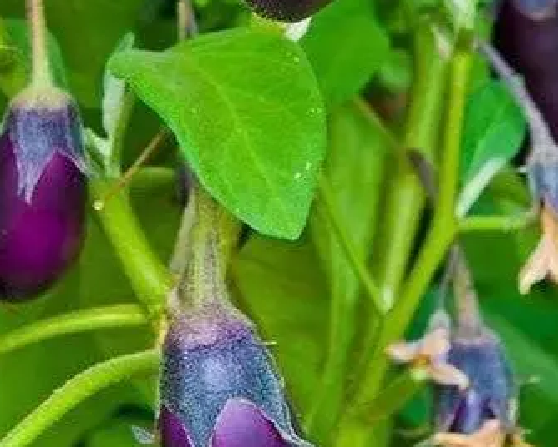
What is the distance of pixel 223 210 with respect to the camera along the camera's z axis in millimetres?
399

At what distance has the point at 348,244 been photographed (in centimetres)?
46

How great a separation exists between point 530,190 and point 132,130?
156mm

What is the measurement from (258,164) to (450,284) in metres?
0.16

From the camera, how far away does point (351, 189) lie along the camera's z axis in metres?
0.55

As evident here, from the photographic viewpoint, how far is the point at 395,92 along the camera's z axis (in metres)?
0.76

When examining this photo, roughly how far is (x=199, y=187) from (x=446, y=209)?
0.26ft

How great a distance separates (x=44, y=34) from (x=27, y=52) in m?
0.05

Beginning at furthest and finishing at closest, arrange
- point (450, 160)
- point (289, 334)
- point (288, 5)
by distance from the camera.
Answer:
1. point (289, 334)
2. point (450, 160)
3. point (288, 5)

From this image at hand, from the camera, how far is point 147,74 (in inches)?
14.3

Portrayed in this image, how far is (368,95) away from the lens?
0.73 metres

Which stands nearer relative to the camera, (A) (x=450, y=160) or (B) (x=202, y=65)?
(B) (x=202, y=65)

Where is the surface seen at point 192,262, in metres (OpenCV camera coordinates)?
(-0.02, 0.01, 0.38)

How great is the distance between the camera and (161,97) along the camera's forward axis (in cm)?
36

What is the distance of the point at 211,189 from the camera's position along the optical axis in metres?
0.35

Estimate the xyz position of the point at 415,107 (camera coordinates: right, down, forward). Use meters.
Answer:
(0.04, -0.03, 0.52)

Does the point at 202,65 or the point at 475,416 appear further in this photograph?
the point at 475,416

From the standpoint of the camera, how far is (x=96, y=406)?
551mm

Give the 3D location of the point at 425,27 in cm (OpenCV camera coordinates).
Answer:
(4, -6, 52)

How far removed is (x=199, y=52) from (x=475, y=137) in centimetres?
13

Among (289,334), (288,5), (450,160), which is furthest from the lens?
(289,334)

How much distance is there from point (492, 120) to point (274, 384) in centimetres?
14

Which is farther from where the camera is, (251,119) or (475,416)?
(475,416)
